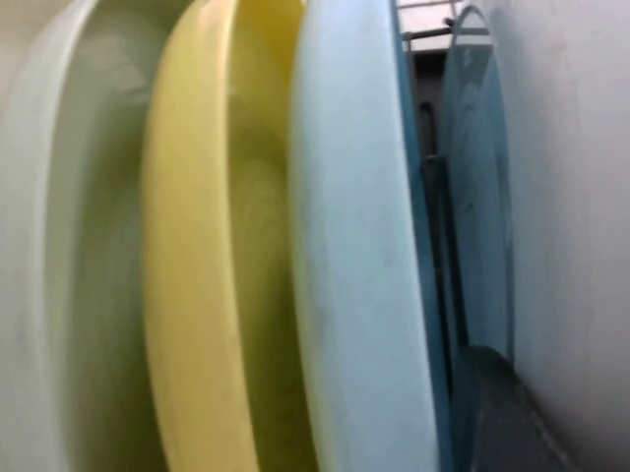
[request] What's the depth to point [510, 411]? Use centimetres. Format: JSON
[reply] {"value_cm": 8.7}
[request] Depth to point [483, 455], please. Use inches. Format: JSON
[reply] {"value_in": 3.0}
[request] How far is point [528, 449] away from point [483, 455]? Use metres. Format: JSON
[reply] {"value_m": 0.006}
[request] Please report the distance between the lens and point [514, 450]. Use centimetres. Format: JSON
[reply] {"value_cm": 7.7}
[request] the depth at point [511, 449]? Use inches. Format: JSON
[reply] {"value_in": 3.0}
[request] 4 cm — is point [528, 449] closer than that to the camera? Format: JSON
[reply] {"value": false}
